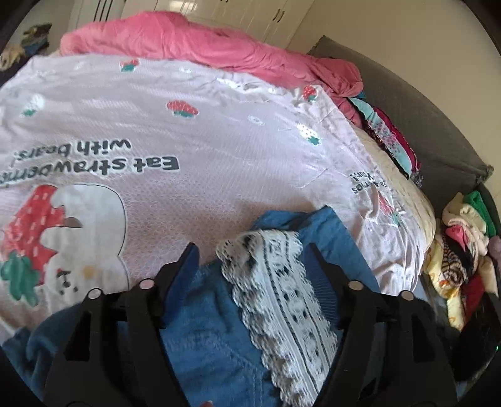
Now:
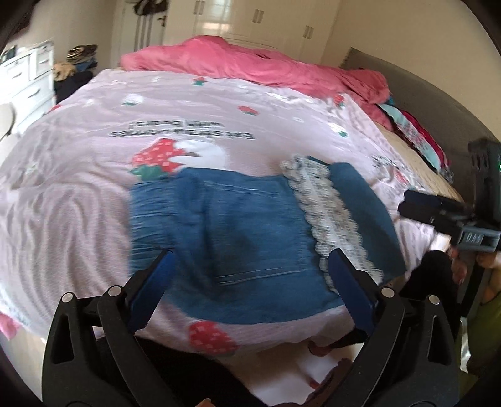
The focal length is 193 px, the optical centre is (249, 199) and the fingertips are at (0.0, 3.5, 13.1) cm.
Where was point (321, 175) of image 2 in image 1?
[289, 262]
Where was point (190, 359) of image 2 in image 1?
out of view
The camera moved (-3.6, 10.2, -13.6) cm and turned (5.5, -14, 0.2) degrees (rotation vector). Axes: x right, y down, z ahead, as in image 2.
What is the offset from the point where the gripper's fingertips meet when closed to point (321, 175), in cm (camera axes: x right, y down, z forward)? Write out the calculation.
In image 1: (289, 262)
Lens distortion: small
With the camera's turn undone = (289, 262) rotated by (-5.5, 14, -0.2) degrees = (345, 290)
Shift in y = 290 - 175 = 115 px
Pixels from centre = 290 - 199 = 91 px
Depth = (focal length × move down - pixels from centre × move ahead) / shift = (193 × 10.2 - 91 × (-13.6)) / 115 = (1968.6 - (-1237.6)) / 115 = 3206.2 / 115 = 27.9 cm
Right of the camera ≈ 11.0 cm
Down from the camera ≈ -3.6 cm
Offset = (right, down, depth) - fingertips = (11.0, -3.6, 27.9) - (0.0, 3.5, 13.1) = (11.0, -7.1, 14.8) cm
Between the fingers? no
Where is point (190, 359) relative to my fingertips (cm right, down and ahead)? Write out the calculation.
In image 1: out of view, so can't triangulate
Depth ≈ 12.0 cm
Right of the camera ≈ -5.3 cm
Down from the camera ≈ 14.1 cm
Offset = (right, down, depth) - fingertips = (-5.3, 14.1, 12.0) - (0.0, 3.5, 13.1) = (-5.3, 10.6, -1.1) cm
Between the fingers? no
